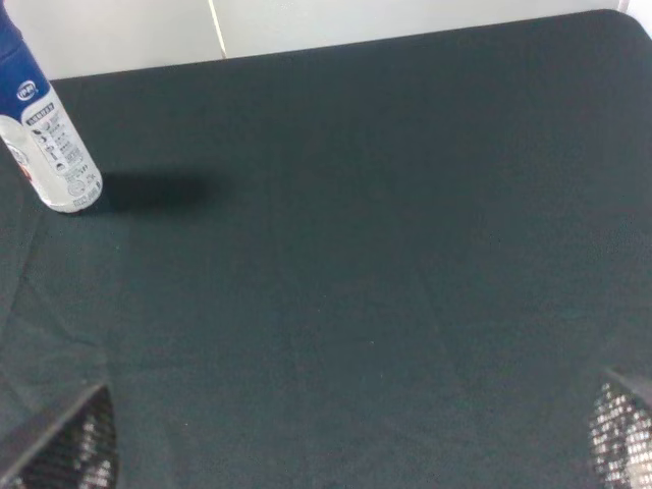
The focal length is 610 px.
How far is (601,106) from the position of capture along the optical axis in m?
0.544

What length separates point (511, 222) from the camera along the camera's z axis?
0.461m

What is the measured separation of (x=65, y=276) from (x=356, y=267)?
0.217m

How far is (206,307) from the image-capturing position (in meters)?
0.431

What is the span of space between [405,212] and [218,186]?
159 millimetres

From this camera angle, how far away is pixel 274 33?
0.630m

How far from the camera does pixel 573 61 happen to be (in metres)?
0.594

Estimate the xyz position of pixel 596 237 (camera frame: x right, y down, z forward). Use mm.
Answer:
(195, -8, 444)

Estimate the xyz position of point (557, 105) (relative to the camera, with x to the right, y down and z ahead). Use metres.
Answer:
(0.208, -0.127, 0.551)

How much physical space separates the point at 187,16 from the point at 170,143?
5.53 inches

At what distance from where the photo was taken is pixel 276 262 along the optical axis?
0.454 m

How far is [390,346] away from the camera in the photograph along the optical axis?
1.302ft

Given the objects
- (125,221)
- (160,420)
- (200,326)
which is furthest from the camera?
(125,221)

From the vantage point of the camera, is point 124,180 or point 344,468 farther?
point 124,180

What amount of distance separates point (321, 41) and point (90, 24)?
228mm

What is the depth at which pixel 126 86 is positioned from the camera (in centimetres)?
62.7

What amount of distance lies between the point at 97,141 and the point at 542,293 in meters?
0.408

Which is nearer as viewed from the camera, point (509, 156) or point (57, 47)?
point (509, 156)

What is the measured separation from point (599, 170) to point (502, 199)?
8.3 cm

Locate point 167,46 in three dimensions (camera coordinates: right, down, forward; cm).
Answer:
(-15.8, -20.6, 62.9)

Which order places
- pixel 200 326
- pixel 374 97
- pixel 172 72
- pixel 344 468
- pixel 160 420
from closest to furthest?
pixel 344 468 < pixel 160 420 < pixel 200 326 < pixel 374 97 < pixel 172 72

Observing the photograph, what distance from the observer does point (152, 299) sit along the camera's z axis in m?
0.440

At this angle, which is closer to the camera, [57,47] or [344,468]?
[344,468]
